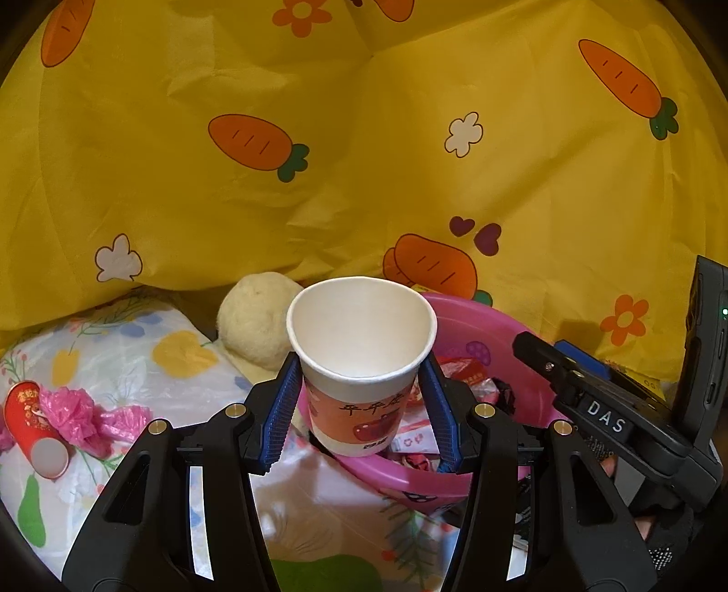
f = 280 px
Say which is more distant from the camera: the floral cover at <136, 355> or the cream ball at <254, 319>.

the cream ball

What's the z-distance of the pink basin at <500, 328> from the camera? A rough figure will do.

around 278 mm

Camera-wise, the yellow carrot-print cloth at <365, 158> or the paper cup at <362, 359>, which is closer?

the paper cup

Find the depth of the surface at <537, 149>. A rough figure will do.

around 264 mm

how far the surface at <261, 502> from the yellow carrot-print cloth at <365, 158>
A rough figure will do.

around 470 mm

